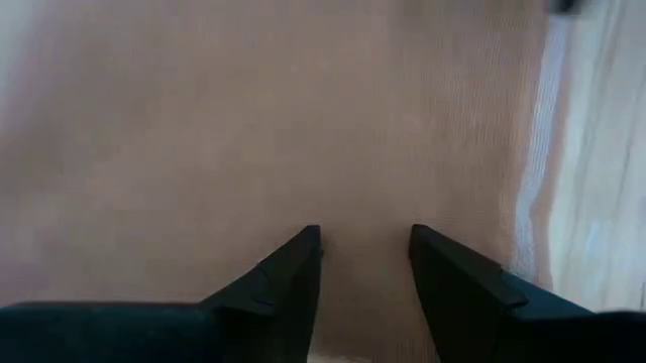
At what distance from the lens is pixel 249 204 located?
12.2 cm

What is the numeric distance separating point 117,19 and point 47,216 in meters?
0.08

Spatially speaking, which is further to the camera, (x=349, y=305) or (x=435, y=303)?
(x=349, y=305)

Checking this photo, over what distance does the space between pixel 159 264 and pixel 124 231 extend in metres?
0.02

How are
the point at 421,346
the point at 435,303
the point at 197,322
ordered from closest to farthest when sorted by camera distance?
the point at 197,322 → the point at 435,303 → the point at 421,346

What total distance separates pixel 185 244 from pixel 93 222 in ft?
0.11

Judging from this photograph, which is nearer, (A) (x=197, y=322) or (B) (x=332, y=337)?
(A) (x=197, y=322)

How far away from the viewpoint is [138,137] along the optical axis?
121mm

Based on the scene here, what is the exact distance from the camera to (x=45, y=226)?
0.12 m

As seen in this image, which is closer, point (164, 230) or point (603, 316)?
point (603, 316)

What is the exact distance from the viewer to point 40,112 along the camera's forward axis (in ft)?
0.40

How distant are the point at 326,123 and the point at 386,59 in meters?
0.03

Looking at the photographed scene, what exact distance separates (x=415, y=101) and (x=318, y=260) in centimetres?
7.2

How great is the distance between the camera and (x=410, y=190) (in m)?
0.12

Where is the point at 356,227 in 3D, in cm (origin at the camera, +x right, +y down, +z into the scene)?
(1.1, 1.6, 11.9)

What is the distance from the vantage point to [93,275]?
0.11 m

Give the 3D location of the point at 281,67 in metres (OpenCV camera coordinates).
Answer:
(-0.017, -0.044, 0.123)

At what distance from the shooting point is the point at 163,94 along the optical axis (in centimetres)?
12.3

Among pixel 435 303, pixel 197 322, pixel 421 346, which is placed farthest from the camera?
pixel 421 346

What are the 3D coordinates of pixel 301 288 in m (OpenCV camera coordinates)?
(-0.006, 0.024, 0.075)

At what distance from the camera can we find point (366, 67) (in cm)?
12.6

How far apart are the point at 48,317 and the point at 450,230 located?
11.3 centimetres

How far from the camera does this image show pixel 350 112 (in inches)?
4.91
